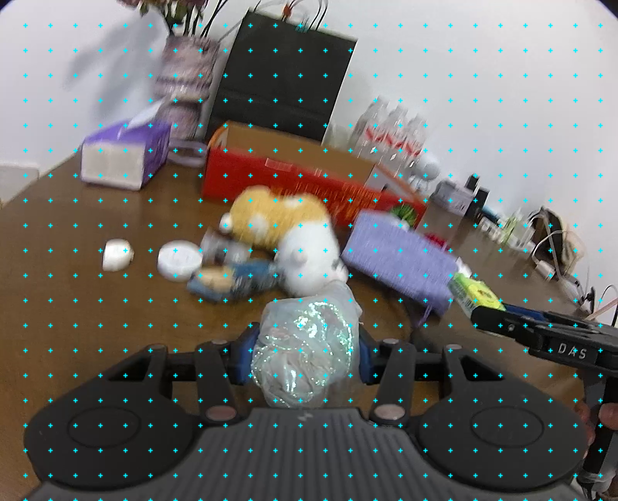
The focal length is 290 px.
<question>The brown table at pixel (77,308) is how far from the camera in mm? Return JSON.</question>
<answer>{"answer_mm": 163}</answer>
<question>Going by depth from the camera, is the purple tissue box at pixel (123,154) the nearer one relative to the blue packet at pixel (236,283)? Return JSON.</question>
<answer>{"answer": false}</answer>
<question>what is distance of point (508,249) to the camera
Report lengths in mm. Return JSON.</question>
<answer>{"answer_mm": 714}</answer>
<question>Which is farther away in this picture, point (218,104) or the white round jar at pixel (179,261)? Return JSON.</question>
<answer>{"answer": "point (218,104)"}</answer>
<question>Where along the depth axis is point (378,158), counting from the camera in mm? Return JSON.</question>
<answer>{"answer_mm": 732}</answer>
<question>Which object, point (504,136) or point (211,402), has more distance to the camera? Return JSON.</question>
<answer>{"answer": "point (504,136)"}</answer>
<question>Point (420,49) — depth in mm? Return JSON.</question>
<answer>{"answer_mm": 598}</answer>
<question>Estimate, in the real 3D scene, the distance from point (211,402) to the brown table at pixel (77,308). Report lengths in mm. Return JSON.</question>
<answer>{"answer_mm": 179}</answer>
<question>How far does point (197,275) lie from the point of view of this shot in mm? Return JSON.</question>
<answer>{"answer_mm": 222}</answer>
